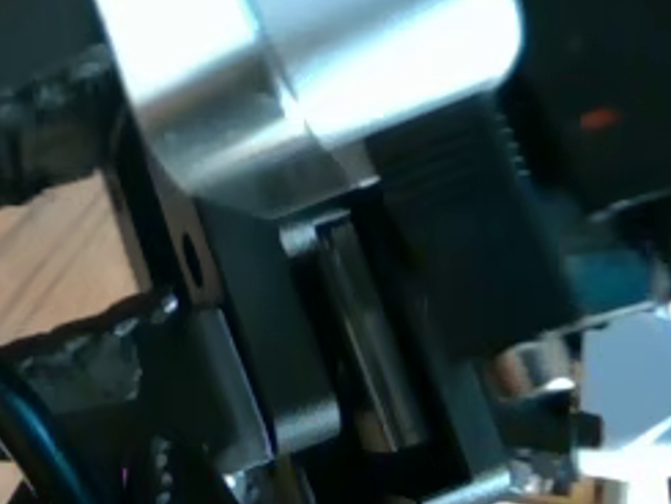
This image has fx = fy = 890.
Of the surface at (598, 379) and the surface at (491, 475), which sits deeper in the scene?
The surface at (598, 379).

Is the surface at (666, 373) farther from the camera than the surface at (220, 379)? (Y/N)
Y.

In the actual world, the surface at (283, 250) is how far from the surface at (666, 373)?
Roughly 30.0 centimeters.

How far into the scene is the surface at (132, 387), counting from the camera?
Roughly 10.9 centimeters.

